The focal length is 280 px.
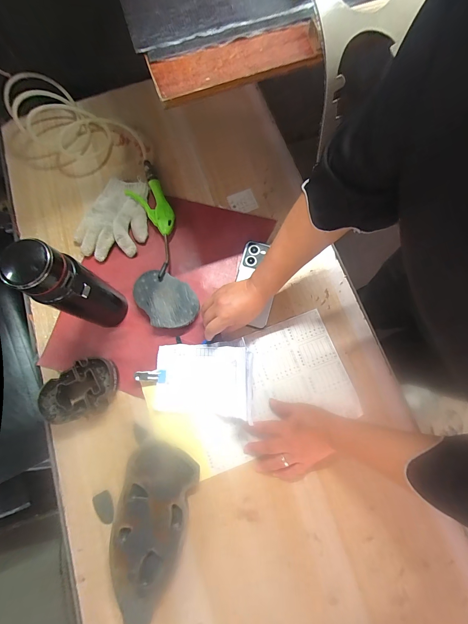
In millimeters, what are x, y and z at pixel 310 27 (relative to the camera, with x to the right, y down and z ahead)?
(96, -357, 351)

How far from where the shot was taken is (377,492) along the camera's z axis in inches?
18.26

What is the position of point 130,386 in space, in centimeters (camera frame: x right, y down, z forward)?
(-18.7, 13.5, 51.5)

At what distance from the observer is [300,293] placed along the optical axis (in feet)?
1.790

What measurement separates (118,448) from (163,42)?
602 mm

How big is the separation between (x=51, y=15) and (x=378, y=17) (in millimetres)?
619

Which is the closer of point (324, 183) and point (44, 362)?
point (324, 183)

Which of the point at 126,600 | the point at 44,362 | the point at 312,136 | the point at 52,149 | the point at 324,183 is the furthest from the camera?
the point at 312,136

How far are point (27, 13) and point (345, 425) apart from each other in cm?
96.1

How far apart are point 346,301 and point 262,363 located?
7.83 inches

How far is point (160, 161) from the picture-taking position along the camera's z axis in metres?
0.629

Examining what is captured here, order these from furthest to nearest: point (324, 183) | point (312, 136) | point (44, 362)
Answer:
1. point (312, 136)
2. point (44, 362)
3. point (324, 183)

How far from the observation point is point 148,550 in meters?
0.436

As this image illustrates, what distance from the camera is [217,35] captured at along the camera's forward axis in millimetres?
360

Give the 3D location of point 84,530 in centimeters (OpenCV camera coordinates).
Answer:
(-24.6, 35.9, 46.8)

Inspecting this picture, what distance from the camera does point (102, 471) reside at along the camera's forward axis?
485 mm

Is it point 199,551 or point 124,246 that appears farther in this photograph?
point 124,246

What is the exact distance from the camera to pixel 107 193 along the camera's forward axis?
598 millimetres

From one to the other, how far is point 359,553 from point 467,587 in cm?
17.1

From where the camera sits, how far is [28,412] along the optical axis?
65.7cm

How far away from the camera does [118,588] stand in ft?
1.394

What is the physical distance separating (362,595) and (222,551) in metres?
0.224

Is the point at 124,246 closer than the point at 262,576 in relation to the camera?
No
